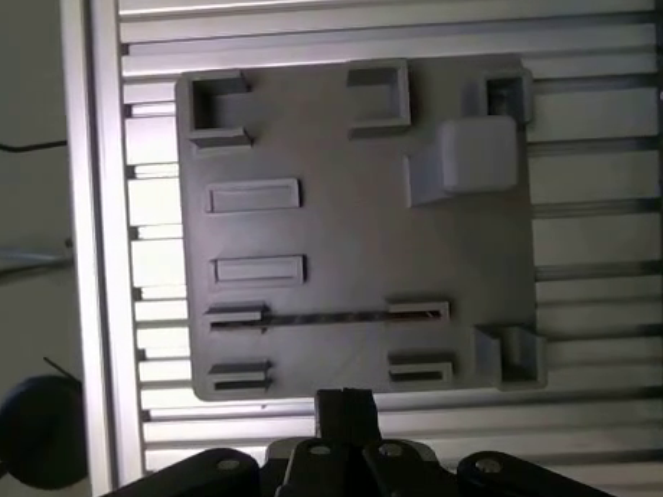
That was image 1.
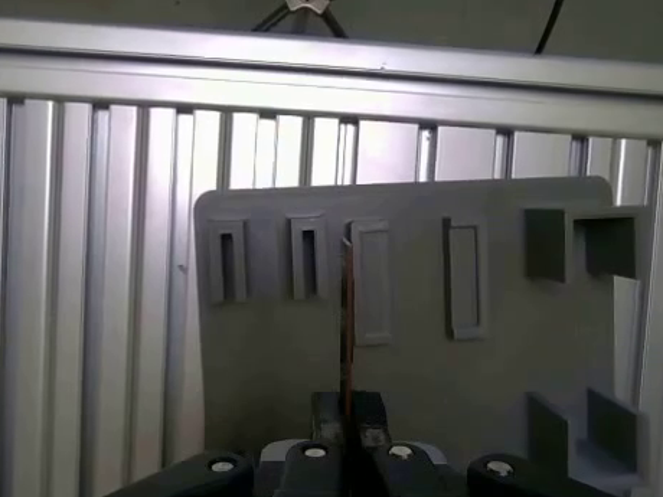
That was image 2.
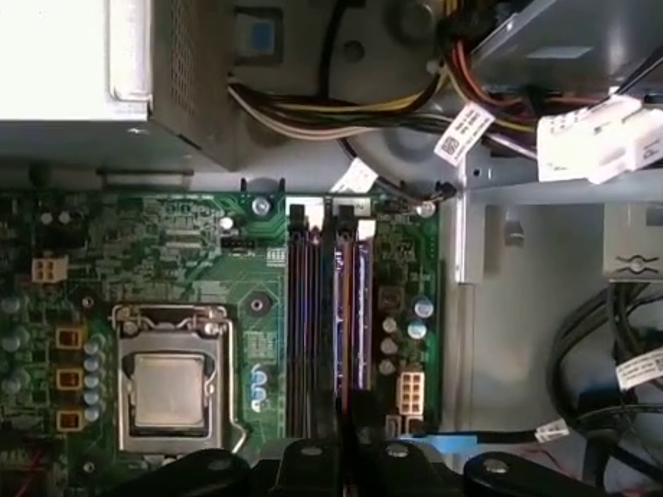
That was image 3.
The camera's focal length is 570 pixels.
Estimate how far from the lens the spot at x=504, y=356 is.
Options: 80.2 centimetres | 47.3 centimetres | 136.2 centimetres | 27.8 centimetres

27.8 centimetres

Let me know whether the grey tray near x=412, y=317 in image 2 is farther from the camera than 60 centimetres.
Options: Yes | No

No

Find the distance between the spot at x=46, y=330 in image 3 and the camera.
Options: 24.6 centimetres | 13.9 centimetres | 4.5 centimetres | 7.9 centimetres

24.6 centimetres

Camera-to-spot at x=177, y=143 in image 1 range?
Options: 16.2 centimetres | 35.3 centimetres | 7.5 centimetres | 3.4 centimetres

35.3 centimetres

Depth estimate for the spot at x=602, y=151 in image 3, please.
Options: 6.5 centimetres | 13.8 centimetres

13.8 centimetres

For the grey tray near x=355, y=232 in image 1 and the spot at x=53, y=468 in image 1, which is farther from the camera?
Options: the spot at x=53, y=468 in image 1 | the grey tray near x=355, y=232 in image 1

the spot at x=53, y=468 in image 1

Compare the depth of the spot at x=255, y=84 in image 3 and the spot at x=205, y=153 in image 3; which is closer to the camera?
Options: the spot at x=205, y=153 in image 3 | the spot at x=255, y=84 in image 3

the spot at x=205, y=153 in image 3

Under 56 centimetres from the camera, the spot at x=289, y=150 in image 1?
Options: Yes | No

Yes

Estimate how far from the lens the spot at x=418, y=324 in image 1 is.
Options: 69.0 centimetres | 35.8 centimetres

35.8 centimetres

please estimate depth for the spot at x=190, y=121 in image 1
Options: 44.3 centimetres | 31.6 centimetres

31.6 centimetres

